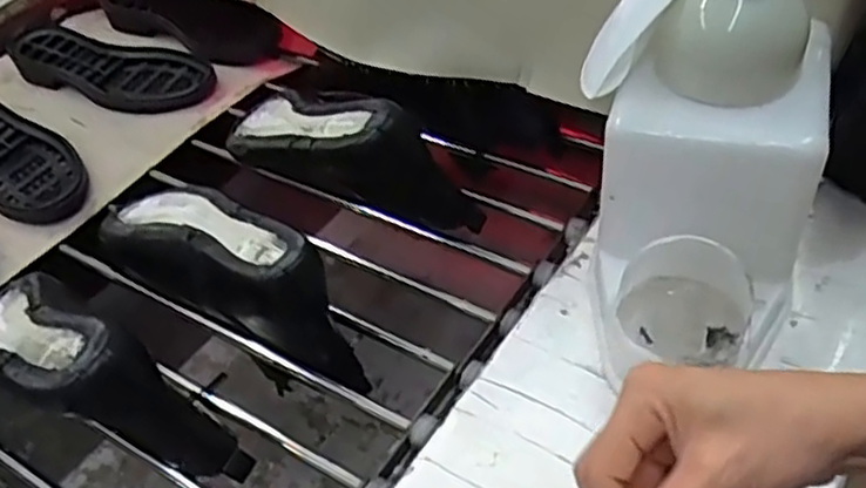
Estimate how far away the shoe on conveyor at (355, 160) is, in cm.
73.6
